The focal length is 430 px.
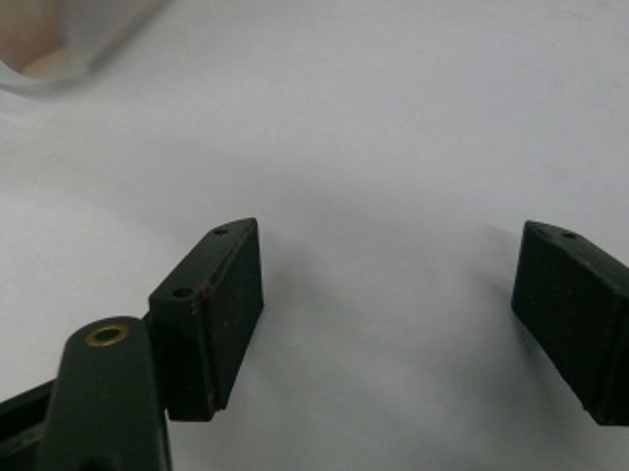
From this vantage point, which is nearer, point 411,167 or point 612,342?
point 612,342

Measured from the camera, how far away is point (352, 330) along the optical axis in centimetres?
10.1

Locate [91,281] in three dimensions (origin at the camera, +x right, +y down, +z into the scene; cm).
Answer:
(-5.6, 1.2, 11.3)

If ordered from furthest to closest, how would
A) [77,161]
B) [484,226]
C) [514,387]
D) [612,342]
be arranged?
[77,161]
[484,226]
[514,387]
[612,342]

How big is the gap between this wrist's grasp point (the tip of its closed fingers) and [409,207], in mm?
17

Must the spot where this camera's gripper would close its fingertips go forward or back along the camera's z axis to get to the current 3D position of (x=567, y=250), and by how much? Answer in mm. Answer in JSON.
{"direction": "back", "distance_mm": 41}

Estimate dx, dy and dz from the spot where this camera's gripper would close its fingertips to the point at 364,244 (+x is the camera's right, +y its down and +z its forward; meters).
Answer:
(-0.005, -0.004, 0.001)

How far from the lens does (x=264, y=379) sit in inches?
3.83

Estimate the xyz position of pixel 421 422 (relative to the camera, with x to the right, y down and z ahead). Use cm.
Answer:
(2.3, 4.0, 9.0)

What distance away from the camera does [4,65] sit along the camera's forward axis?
0.140 metres

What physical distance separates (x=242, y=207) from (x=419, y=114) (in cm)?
6.2

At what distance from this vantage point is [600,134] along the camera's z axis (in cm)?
12.4

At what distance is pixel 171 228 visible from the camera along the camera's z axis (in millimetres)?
119

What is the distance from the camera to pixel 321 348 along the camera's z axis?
10.0 centimetres

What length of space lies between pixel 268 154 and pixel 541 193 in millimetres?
80

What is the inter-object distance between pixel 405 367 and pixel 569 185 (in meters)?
0.071

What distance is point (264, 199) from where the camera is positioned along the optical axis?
0.121 metres

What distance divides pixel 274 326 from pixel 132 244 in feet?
0.148

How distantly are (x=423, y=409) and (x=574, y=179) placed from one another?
0.079 meters

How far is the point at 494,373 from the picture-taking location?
0.093 meters

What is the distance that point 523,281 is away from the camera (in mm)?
85

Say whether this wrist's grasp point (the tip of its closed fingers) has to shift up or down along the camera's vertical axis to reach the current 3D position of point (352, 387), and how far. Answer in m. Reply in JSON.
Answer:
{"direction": "down", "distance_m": 0.027}

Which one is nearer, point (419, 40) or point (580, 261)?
point (580, 261)

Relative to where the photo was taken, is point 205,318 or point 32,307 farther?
point 32,307

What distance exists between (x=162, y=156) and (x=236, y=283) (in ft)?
0.230

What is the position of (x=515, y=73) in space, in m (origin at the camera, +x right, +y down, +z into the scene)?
(0.069, -0.055, 0.139)

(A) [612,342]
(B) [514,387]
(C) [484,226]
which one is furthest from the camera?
(C) [484,226]
